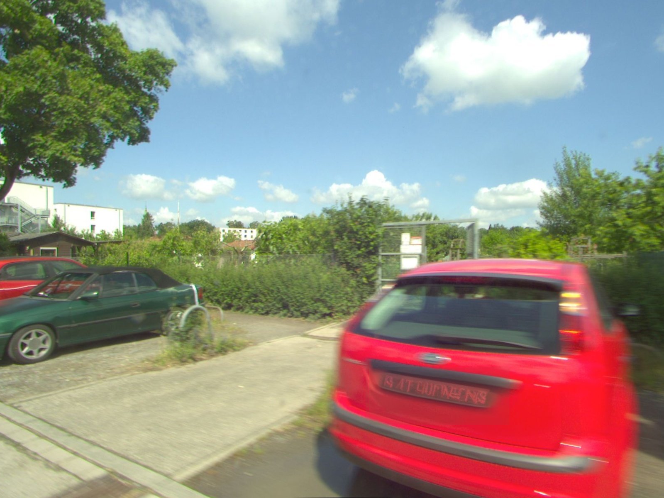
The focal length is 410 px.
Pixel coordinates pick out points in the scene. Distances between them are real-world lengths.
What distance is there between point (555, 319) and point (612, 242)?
10.00 meters

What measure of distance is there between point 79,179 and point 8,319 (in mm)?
5073

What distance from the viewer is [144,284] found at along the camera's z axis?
30.0 feet

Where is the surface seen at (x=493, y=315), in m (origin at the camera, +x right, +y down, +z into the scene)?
(1.43, 0.56, 3.56)

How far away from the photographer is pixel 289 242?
41.4ft

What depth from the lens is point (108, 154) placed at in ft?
29.6

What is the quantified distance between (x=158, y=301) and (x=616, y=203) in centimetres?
1340

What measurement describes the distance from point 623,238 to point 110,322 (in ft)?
41.0

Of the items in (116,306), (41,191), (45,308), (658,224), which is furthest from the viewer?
(41,191)

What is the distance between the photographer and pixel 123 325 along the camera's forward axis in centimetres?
728

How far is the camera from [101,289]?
8205mm

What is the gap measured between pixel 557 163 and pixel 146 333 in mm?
26216

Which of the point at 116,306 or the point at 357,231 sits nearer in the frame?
the point at 116,306

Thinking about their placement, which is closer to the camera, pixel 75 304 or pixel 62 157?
pixel 75 304

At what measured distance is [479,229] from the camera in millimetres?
9988

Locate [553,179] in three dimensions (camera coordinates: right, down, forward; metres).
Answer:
(14.23, -4.25, 25.79)

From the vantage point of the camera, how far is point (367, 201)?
11658mm

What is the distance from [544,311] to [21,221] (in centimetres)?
7159

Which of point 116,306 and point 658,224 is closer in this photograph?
point 116,306

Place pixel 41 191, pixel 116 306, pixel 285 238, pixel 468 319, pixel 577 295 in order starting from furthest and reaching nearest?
pixel 41 191
pixel 285 238
pixel 116 306
pixel 468 319
pixel 577 295

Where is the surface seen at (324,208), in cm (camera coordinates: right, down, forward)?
(-20, -107, 1119)

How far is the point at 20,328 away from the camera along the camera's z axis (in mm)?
5989

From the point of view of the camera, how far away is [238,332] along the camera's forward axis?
860 centimetres
